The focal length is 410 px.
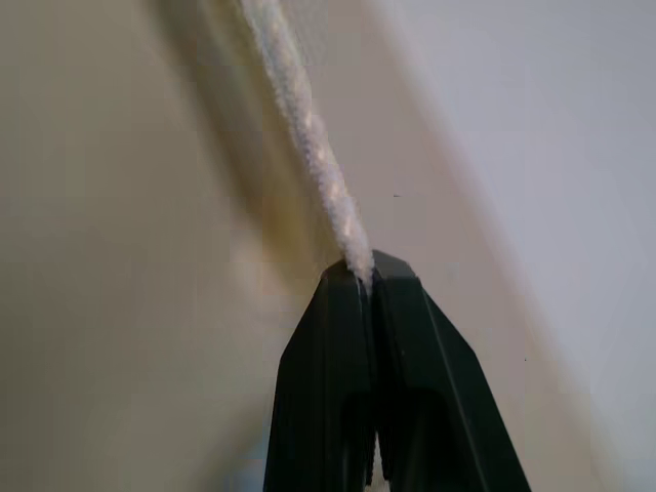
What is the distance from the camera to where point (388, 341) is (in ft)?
0.21

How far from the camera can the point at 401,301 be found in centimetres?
6.9

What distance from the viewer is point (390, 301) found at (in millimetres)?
69

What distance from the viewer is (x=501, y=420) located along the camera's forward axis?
2.32 inches

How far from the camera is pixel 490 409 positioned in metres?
0.06

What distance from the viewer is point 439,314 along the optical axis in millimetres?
70

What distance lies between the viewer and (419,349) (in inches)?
2.48

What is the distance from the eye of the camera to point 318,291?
0.07 m
